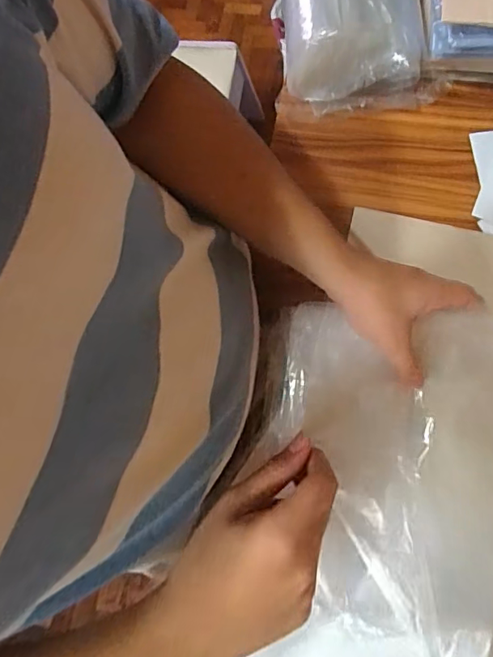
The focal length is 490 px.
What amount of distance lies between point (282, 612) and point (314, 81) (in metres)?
0.47

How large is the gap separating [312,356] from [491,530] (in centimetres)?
19.8

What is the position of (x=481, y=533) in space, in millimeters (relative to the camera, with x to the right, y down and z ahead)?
(198, 153, 451)

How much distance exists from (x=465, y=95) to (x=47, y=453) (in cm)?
51.9

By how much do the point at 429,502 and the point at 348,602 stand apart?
93 mm

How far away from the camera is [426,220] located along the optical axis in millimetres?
503

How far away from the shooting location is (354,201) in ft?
1.74

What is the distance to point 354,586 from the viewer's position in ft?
1.52

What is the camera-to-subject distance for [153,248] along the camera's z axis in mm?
323

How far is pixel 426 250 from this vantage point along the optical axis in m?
0.50

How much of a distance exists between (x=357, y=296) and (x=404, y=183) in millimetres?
181

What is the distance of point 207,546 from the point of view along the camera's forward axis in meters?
0.39

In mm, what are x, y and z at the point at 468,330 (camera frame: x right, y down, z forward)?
(205, -3, 447)

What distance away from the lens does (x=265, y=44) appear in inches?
58.13

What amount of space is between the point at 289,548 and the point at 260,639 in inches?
2.58

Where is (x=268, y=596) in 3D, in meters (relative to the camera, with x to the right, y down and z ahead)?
(0.023, 0.149, 0.381)

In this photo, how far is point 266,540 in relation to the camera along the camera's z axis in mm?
378

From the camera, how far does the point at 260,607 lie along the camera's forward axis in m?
0.38
